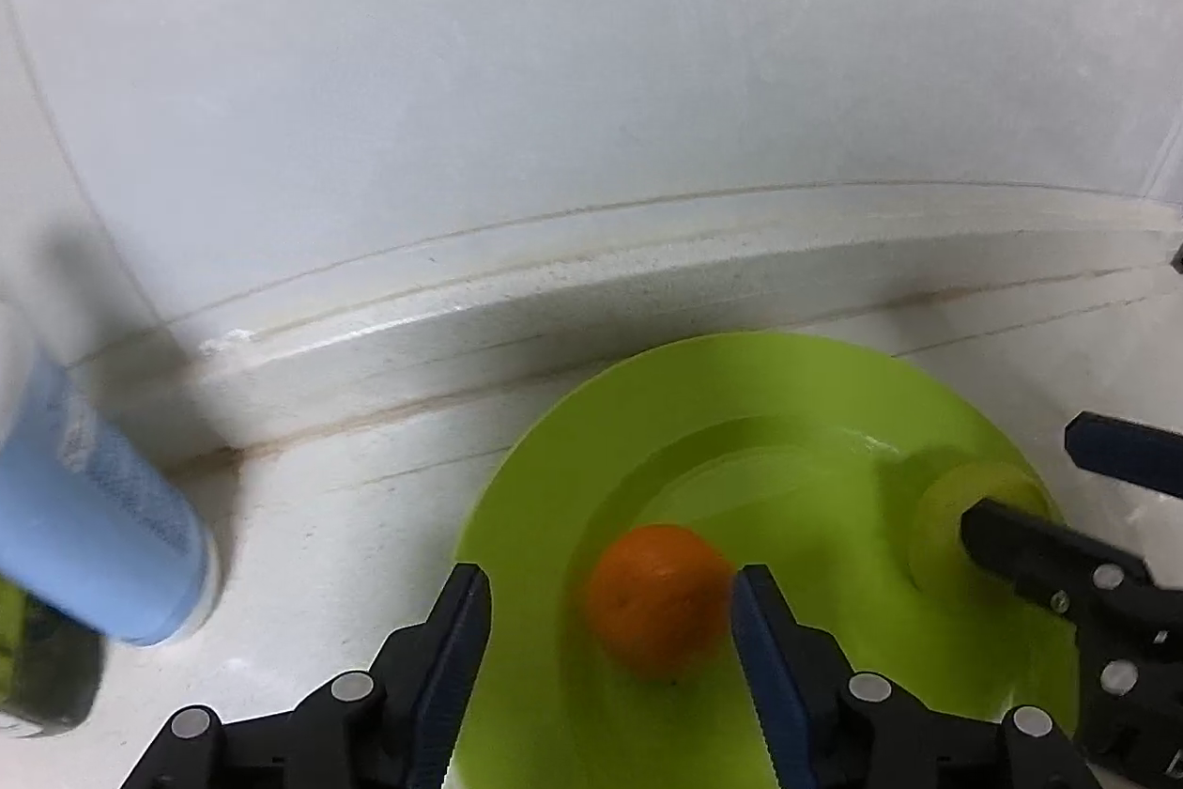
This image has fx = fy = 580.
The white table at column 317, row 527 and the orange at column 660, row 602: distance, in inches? 5.0 in
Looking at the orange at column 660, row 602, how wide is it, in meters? 0.039 m
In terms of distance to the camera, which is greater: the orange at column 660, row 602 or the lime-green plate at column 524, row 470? the lime-green plate
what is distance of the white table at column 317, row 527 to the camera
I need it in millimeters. 187 mm
